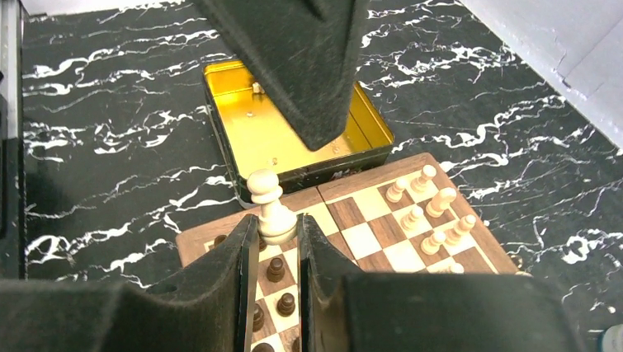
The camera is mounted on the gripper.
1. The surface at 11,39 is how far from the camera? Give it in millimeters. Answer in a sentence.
The camera sees the surface at 11,39 at a depth of 468 mm.
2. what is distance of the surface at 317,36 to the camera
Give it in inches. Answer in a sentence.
The camera sees the surface at 317,36 at a depth of 3.8 in.
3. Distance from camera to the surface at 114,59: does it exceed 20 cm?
Yes
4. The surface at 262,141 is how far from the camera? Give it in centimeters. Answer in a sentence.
The camera is separated from the surface at 262,141 by 41.6 cm.
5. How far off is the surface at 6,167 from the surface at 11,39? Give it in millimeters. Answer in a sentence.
The actual distance between the surface at 11,39 and the surface at 6,167 is close to 228 mm.
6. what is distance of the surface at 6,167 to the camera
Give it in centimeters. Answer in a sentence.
The surface at 6,167 has a depth from the camera of 35.6 cm.
